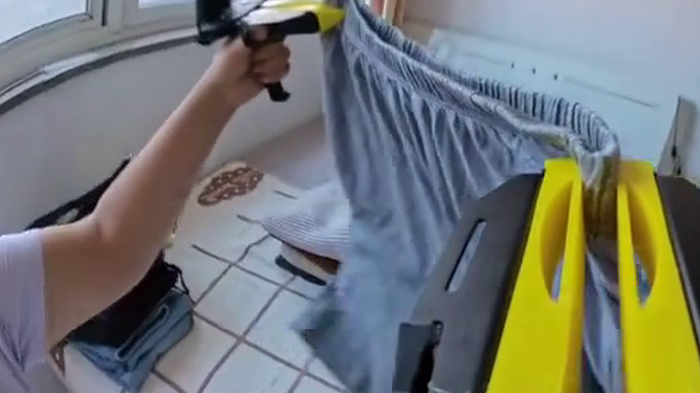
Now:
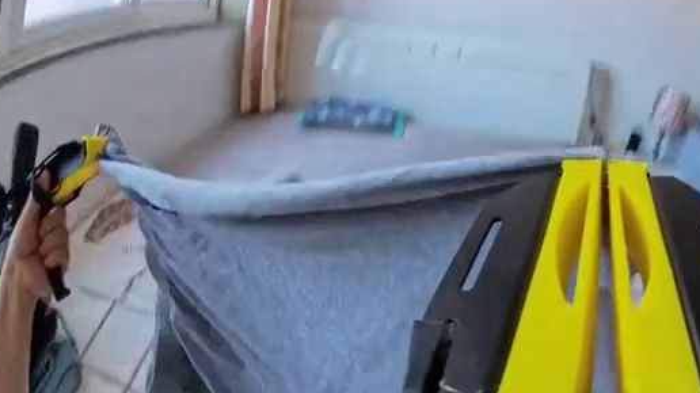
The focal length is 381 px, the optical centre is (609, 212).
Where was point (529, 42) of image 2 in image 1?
[624, 72]
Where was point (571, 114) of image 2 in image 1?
[655, 143]
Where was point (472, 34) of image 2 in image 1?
[572, 59]
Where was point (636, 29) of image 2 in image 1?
out of view
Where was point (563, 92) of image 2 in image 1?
[650, 123]
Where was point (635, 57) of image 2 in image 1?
out of view
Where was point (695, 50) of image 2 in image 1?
out of view
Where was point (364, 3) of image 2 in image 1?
[474, 19]
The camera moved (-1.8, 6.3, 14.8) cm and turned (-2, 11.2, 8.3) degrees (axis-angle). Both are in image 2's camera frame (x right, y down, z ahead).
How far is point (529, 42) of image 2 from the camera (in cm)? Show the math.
Same point in image 1: (624, 72)
Lens distortion: too large to triangulate
Depth by eye ~ 194.9 cm
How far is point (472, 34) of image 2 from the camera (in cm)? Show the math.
Same point in image 1: (572, 59)
Lens distortion: too large to triangulate
Depth by eye ~ 183.3 cm
